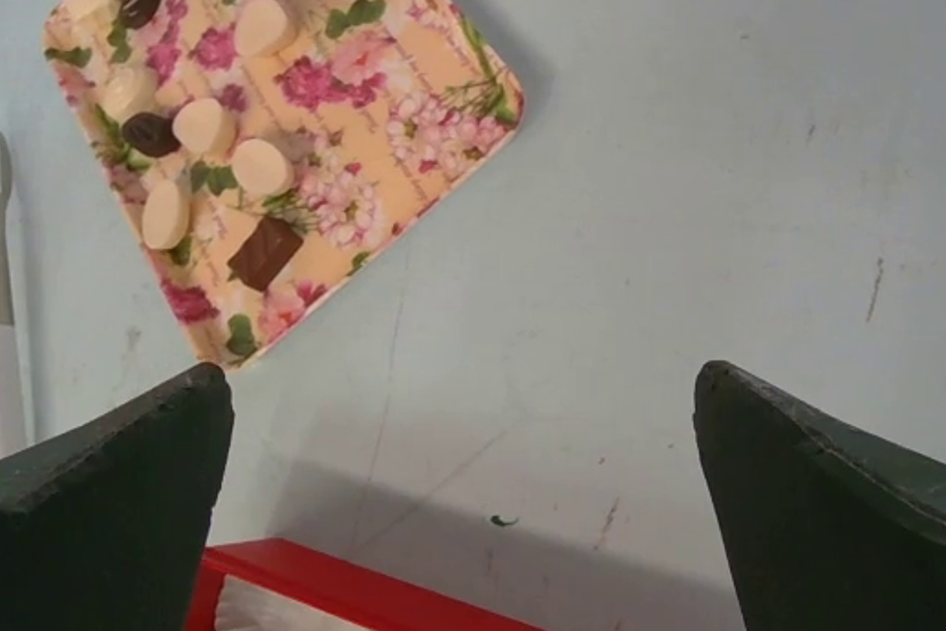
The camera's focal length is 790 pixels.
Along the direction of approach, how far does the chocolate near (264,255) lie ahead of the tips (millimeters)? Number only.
186

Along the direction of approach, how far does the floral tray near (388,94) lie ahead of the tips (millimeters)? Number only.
254

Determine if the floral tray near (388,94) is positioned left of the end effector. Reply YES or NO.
YES

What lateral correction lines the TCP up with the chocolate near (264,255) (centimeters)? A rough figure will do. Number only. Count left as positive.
+10

